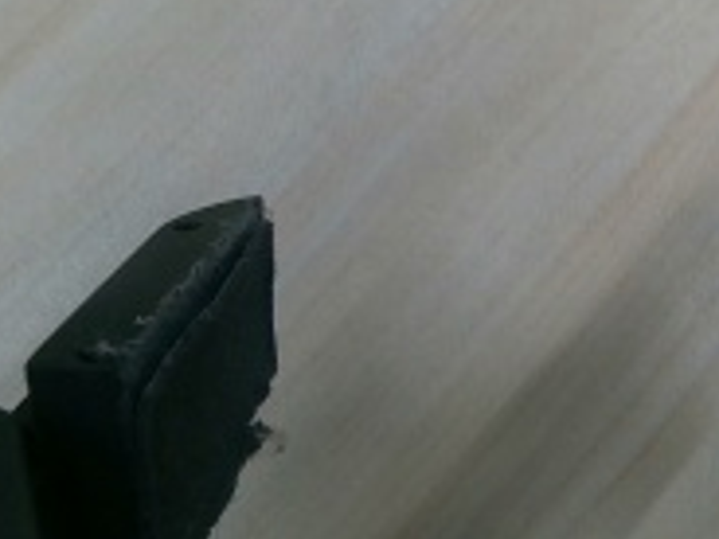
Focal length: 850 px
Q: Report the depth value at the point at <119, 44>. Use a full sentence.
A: Measured from the camera, the point at <119, 44> is 14.0 cm away.
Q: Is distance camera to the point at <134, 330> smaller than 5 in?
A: Yes
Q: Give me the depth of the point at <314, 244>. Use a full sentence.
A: The point at <314, 244> sits 13.3 cm from the camera.
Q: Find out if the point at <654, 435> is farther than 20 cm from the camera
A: No
